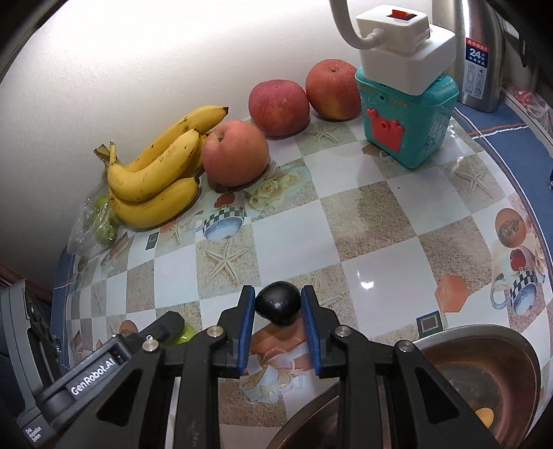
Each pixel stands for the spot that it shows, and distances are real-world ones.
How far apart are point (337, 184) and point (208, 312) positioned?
17.0 cm

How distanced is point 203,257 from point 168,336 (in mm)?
92

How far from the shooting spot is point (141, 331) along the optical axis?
12.1 centimetres

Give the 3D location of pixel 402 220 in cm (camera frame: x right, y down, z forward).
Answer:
(10.5, -1.4, 15.3)

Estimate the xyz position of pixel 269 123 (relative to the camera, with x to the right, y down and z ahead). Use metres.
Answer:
(-0.007, -0.131, 0.219)

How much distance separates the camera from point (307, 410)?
0.313ft

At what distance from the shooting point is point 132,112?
0.240 m

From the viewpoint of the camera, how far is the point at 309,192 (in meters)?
0.195

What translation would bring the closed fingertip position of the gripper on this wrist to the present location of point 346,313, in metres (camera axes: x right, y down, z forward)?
(0.050, 0.019, 0.012)

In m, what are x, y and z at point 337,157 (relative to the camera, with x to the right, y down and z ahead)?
(0.064, -0.083, 0.203)

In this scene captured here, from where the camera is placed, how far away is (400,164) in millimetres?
175

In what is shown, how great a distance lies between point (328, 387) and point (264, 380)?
5.0 cm

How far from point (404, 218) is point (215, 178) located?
18.7 centimetres

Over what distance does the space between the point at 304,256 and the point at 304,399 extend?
11.6 centimetres

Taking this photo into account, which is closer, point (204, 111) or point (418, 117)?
point (418, 117)

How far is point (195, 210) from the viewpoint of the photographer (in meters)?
0.244

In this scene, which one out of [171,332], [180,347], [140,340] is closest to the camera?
[180,347]

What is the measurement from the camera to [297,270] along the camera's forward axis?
0.553ft

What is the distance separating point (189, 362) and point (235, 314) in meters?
0.037

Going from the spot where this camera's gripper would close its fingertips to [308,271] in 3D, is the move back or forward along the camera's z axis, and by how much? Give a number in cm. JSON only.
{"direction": "forward", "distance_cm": 3.6}

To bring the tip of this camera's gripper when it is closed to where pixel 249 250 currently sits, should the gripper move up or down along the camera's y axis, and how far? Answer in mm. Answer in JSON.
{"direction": "up", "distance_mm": 25}

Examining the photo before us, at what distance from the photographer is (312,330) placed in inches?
3.31

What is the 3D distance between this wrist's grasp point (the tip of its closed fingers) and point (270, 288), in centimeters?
0.6

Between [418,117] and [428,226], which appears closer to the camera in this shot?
[418,117]

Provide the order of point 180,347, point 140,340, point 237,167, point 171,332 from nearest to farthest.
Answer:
point 180,347, point 140,340, point 171,332, point 237,167

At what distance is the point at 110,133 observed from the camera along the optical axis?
0.840ft

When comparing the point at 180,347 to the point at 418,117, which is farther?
the point at 418,117
